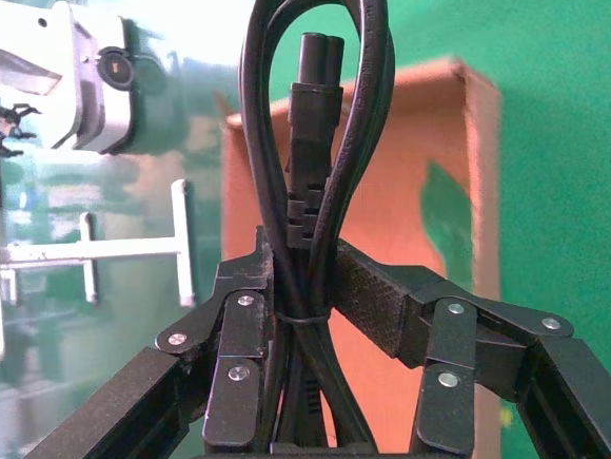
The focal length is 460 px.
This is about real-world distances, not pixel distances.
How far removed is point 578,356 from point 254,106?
0.104 meters

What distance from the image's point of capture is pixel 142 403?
0.285 ft

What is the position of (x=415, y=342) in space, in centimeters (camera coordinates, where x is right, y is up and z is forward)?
(2.9, -3.0, 12.5)

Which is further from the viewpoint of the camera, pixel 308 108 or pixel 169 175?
pixel 169 175

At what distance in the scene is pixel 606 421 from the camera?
0.286ft

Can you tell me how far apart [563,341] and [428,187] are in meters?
0.162

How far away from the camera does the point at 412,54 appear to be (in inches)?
10.26

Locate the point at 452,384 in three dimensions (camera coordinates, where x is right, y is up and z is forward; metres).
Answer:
(0.029, -0.031, 0.092)

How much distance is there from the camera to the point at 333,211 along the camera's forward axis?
0.430 ft

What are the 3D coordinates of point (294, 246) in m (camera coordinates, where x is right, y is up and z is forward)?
(-0.004, -0.005, 0.138)

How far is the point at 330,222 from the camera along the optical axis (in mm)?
132

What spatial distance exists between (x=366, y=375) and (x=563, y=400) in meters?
0.217

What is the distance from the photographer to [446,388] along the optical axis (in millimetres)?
91

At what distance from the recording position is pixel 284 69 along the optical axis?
337mm

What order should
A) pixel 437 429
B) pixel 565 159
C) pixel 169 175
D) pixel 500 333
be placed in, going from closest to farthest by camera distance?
1. pixel 437 429
2. pixel 500 333
3. pixel 565 159
4. pixel 169 175

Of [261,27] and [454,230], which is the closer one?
[261,27]

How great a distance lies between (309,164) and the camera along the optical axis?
13.9 centimetres

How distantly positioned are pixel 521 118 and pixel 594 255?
7.2cm

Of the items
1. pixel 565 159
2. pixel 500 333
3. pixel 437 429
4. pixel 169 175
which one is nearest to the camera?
pixel 437 429

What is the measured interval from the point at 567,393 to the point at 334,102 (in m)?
0.092

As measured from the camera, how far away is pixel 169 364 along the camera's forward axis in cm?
9.5

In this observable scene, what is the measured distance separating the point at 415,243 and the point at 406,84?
3.52 inches
